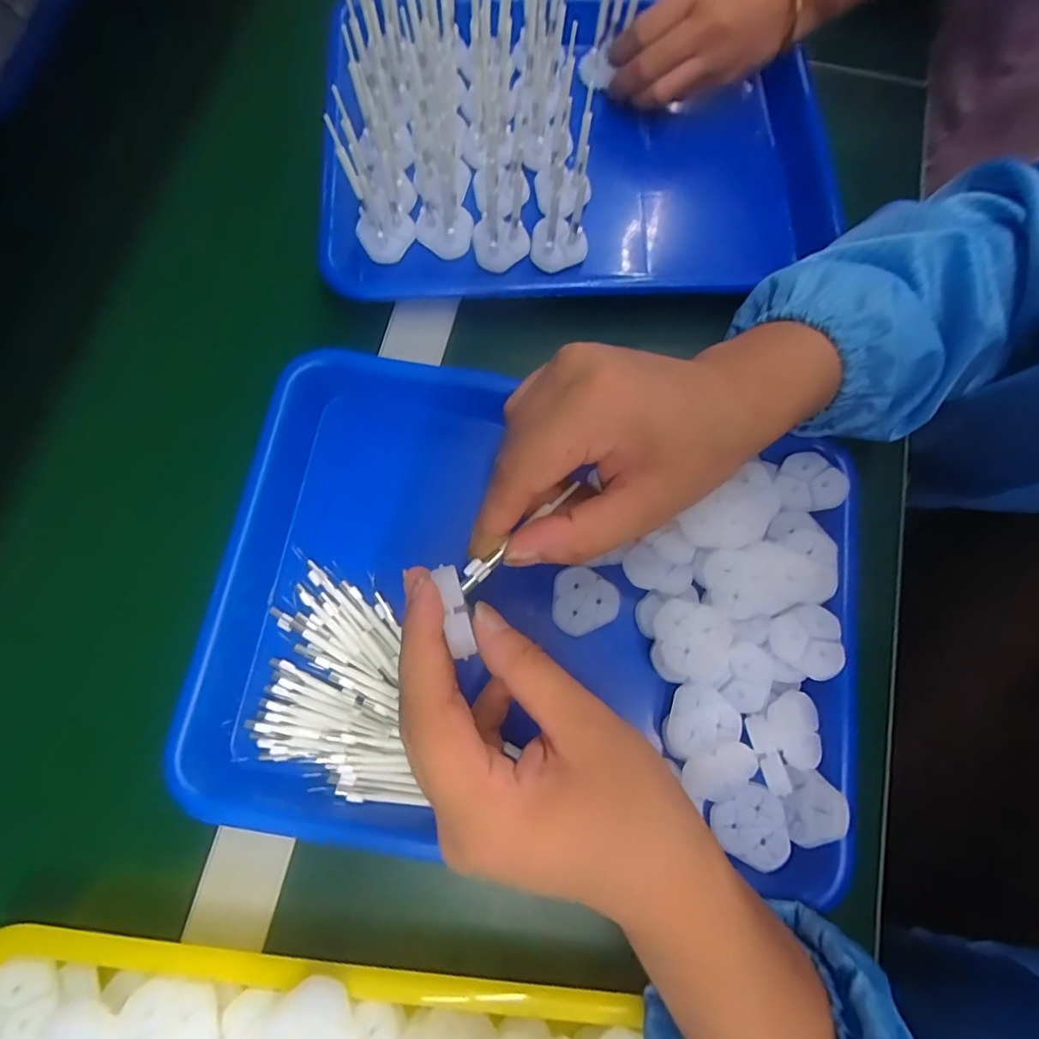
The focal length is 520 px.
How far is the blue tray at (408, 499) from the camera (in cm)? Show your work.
Endpoints: (215, 583), (854, 681)
Actual size ≈ 35.5 cm
Apparent size = √((854 − 215)² + (681 − 583)²) = 646 px
Distance = focal length × actual size / apparent size = 520 × 35.5 / 646 = 28.6 cm
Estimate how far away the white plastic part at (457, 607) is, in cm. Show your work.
Endpoints: (444, 566), (465, 660)
Actual size ≈ 3.8 cm
Apparent size = √((465 − 444)² + (660 − 566)²) = 96 px
Distance = focal length × actual size / apparent size = 520 × 3.8 / 96 = 20.6 cm
